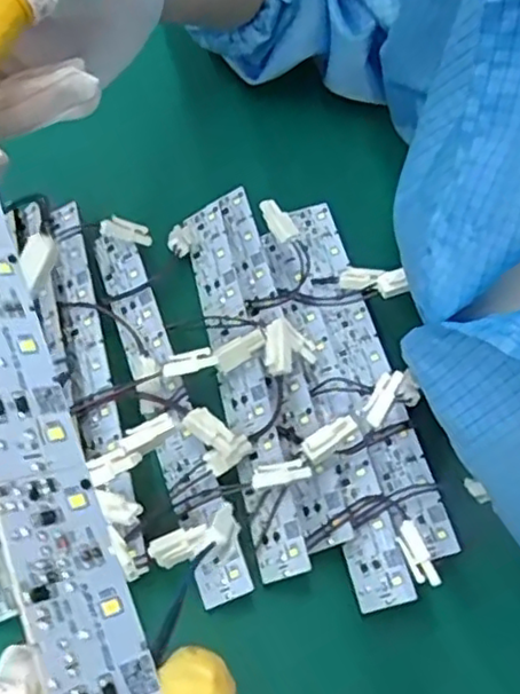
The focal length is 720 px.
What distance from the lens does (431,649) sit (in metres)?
0.322

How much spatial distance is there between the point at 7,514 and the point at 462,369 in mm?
186

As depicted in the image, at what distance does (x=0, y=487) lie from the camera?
0.153m

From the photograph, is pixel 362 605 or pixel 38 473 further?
pixel 362 605

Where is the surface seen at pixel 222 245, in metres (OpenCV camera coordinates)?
(-0.020, -0.054, 0.376)

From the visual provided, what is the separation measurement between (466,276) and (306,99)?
0.811ft

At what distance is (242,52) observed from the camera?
41.5cm

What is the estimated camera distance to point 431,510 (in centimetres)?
33.3

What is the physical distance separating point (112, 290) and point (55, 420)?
0.206 m

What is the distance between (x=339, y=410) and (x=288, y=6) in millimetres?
220

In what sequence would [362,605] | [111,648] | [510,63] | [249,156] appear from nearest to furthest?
1. [111,648]
2. [510,63]
3. [362,605]
4. [249,156]

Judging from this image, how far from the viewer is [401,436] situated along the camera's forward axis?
0.347m

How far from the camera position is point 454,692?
31.5 cm

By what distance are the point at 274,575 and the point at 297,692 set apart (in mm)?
51

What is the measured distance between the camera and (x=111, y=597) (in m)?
0.154

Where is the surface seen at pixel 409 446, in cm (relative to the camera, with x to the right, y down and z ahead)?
(7.0, 4.6, 34.5)

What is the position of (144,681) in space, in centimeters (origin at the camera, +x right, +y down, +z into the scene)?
(-2.4, 6.8, 14.8)

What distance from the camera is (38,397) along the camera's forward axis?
170mm

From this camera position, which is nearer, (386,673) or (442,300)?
(442,300)

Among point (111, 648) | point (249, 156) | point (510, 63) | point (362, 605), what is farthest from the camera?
point (249, 156)

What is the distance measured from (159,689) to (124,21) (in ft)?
0.783

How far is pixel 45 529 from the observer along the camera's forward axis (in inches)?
6.04
